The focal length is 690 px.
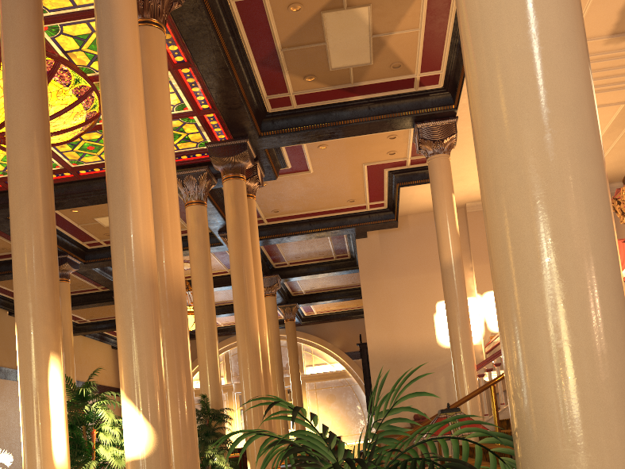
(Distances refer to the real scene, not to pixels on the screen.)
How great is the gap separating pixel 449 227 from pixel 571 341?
9.03 metres

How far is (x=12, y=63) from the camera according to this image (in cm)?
618

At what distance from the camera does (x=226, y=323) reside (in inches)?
1042

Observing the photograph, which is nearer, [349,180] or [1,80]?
[1,80]

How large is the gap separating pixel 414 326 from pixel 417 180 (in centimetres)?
389

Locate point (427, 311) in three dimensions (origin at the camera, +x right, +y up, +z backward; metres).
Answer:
(2.69, -1.77, -15.94)

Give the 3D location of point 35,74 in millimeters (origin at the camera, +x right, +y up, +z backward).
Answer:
(-2327, 1292, -6203)

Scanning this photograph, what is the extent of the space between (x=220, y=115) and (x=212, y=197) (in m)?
3.16

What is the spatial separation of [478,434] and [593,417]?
36 cm

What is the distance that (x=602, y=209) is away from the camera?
1865mm

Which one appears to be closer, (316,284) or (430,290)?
(430,290)

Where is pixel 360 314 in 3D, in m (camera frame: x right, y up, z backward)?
(1.90, -3.09, -26.63)

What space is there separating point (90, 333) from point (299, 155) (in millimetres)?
14482

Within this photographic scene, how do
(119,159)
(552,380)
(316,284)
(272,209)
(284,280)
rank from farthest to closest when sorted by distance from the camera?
(316,284)
(284,280)
(272,209)
(119,159)
(552,380)

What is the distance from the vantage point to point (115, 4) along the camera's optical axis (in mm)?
6234

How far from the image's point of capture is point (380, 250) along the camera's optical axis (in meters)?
16.5

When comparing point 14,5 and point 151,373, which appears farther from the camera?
point 14,5

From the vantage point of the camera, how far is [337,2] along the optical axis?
8.60 m

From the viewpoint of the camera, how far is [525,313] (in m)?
1.82

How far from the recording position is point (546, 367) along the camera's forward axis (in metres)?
1.75

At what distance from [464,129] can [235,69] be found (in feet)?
16.0

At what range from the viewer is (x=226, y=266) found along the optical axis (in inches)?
740

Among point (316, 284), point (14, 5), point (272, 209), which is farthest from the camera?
point (316, 284)
